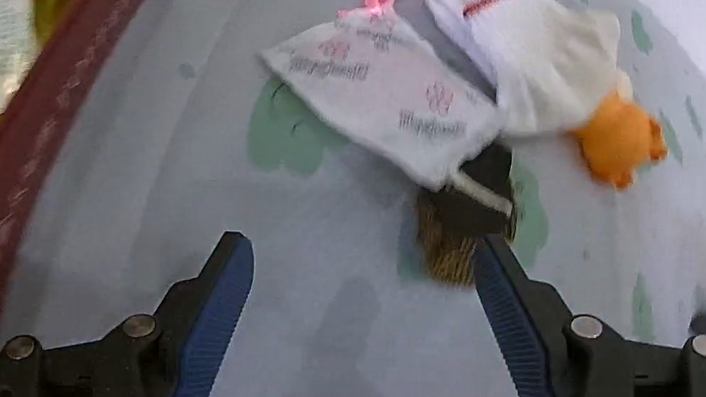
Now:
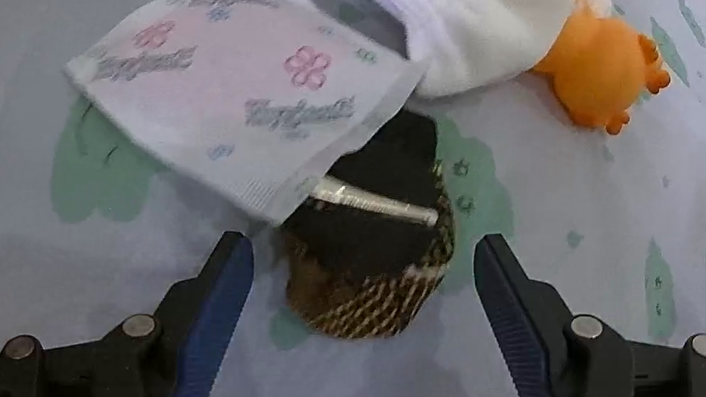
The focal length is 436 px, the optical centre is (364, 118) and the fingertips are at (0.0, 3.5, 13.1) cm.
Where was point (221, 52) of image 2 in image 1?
[384, 74]
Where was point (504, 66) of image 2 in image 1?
[559, 124]
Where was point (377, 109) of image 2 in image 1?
[480, 136]
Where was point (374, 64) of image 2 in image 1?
[476, 104]
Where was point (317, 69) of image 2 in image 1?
[444, 100]
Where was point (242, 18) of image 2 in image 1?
[396, 53]
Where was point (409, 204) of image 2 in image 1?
[497, 200]
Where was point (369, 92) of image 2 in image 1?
[475, 123]
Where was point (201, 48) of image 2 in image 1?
[371, 68]
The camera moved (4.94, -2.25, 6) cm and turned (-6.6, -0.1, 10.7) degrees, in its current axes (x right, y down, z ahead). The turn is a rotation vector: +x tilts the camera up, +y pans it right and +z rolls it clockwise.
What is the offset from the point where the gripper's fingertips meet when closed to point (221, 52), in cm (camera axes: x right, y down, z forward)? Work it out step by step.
Same point in image 1: (384, 74)
Lens distortion: small
Corrected for the turn = (384, 74) rotated by (6.6, 0.1, -10.7) degrees = (372, 20)
Parallax in x = 372 - 221 = 151 px
Pixels from centre = 372 - 364 = 8 px
Depth = (focal length * move right - pixels from centre * move ahead) / parallax = (436 * 4.94 - 8 * 6) / 151 = (2153.84 - 48) / 151 = 2105.84 / 151 = 13.9 cm
Right of the camera ≈ -4.8 cm
Down from the camera ≈ -2.2 cm
Offset = (right, down, depth) - fingertips = (-4.8, -2.2, 13.9) - (0.0, 3.5, 13.1) = (-4.8, -5.7, 0.8) cm
If I closed now, would that point be between the fingertips? no
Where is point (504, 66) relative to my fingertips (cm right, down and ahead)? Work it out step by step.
Same point in image 1: (559, 124)
Lens distortion: too large to triangulate
Depth ≈ 15.4 cm
Right of the camera ≈ 5.2 cm
Down from the camera ≈ -1.9 cm
Offset = (right, down, depth) - fingertips = (5.2, -1.9, 15.4) - (0.0, 3.5, 13.1) = (5.2, -5.4, 2.3) cm
If I closed now, would that point be between the fingertips? no
